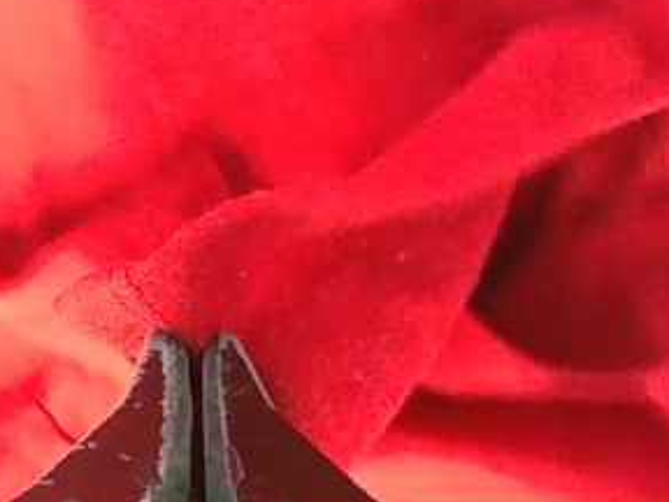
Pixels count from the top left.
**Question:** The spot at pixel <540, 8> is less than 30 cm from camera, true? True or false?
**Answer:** True

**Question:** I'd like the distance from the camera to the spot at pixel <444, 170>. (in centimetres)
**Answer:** 17.6 cm

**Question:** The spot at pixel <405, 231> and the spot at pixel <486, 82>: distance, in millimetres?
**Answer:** 36 mm

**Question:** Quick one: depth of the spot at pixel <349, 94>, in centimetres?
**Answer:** 21.1 cm

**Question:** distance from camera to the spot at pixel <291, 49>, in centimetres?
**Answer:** 20.7 cm

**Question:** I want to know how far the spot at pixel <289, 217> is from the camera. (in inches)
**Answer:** 6.2 in

